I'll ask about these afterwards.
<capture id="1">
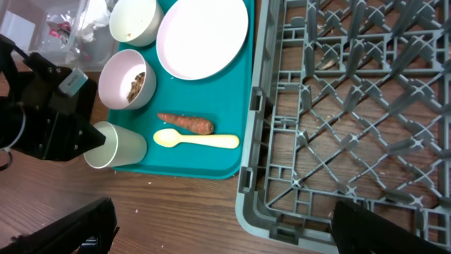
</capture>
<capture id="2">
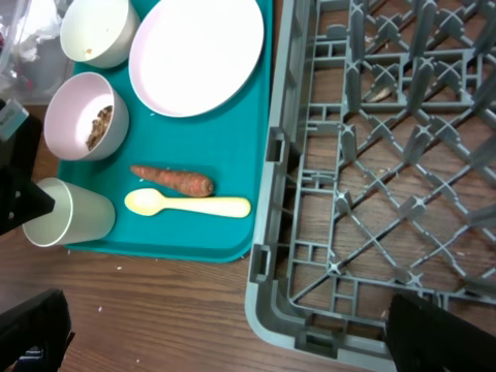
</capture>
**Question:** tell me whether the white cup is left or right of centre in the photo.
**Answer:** Left

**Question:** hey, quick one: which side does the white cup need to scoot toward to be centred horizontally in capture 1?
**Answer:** Right

